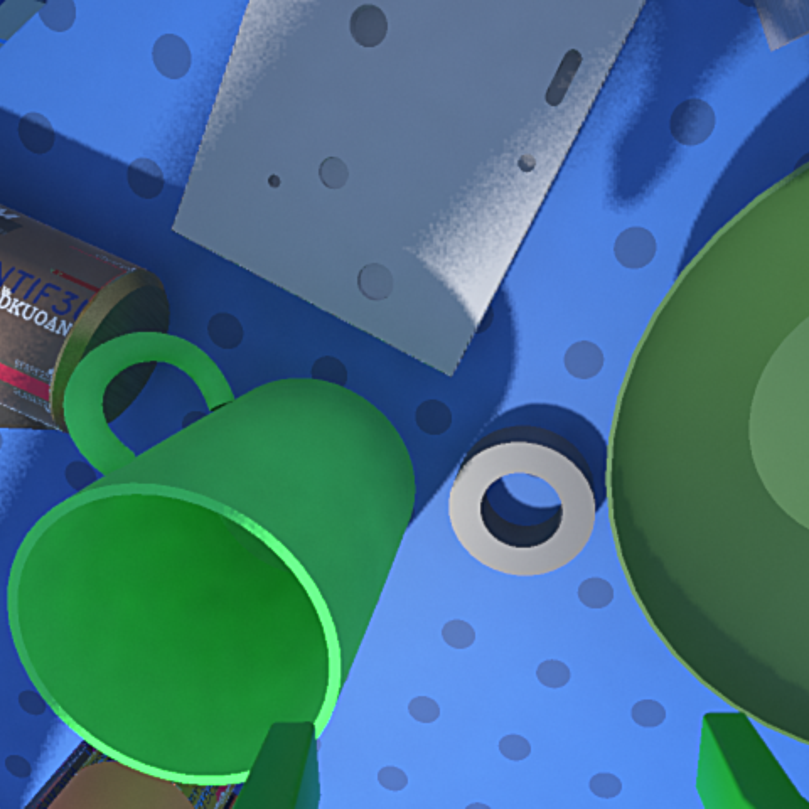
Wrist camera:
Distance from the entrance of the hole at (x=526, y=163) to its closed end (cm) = 0.3 centimeters
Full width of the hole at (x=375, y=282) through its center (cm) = 1.3 centimeters
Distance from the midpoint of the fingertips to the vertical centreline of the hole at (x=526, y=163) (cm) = 10.7 centimeters
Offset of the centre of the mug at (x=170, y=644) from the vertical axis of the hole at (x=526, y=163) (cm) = 15.7 centimeters
